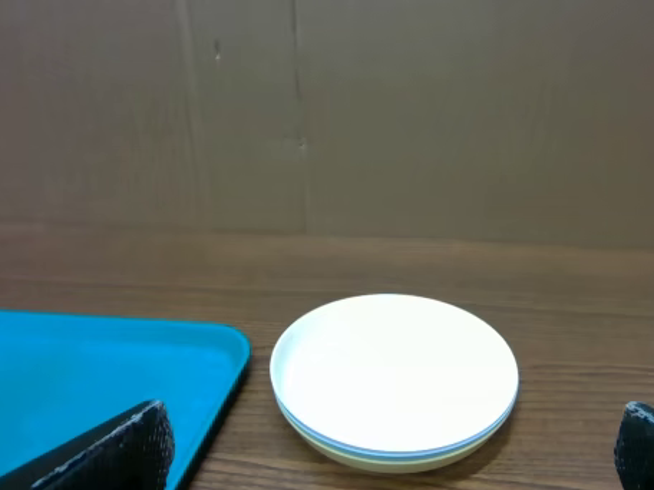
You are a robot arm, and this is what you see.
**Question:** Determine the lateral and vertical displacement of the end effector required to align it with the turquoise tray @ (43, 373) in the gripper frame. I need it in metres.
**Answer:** Left by 0.28 metres, then down by 0.17 metres

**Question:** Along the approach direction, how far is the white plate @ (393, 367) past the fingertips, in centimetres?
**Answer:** 23 centimetres

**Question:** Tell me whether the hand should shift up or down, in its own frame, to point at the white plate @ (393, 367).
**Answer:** Down

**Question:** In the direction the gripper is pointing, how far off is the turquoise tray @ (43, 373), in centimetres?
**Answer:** 23 centimetres

